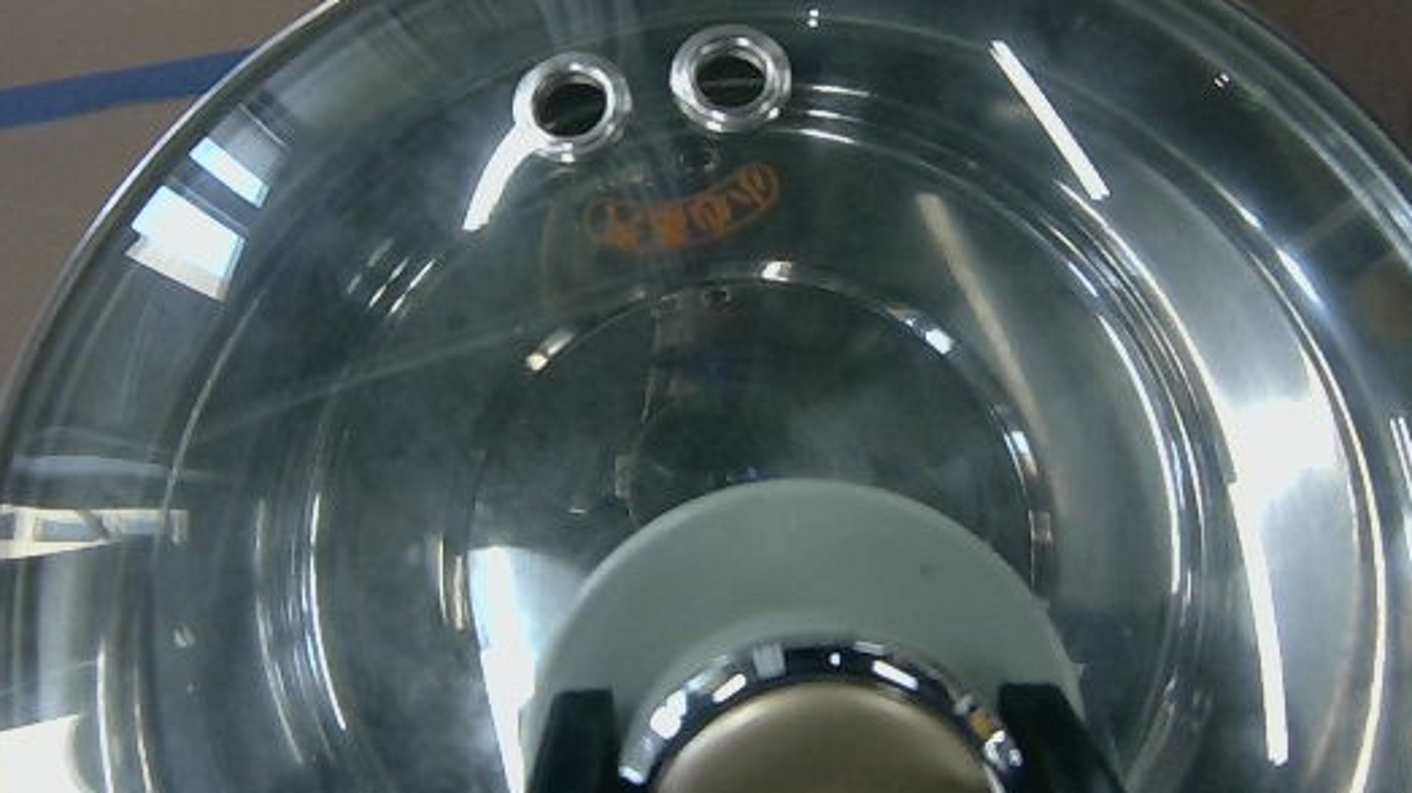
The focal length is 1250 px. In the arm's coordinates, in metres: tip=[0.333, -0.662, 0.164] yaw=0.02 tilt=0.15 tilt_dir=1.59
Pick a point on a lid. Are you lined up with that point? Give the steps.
Lid: at (665, 192)
Going straight down, the gripper lands at: (805, 754)
Offset right in the picture ≈ -0.019 m
Offset up in the picture ≈ 0.082 m
Picture right, in the arm's axes = (cos(yaw), sin(yaw)) = (cos(0.02), sin(0.02)) = (1.000, 0.020)
Picture up, in the arm's axes = (-sin(yaw), cos(yaw)) = (-0.020, 1.000)
Move = offset right * picture right + offset up * picture up = -0.019 * (1.000, 0.020) + 0.082 * (-0.020, 1.000) = (-0.021, 0.082) m
New position = tip + move = (0.333, -0.662) + (-0.021, 0.082) = (0.312, -0.580) m
Distance to move = sqrt((-0.021)^2 + 0.082^2) = 0.085 m
Lined up (within 0.02 m)? 0.085 >= 0.02, so no
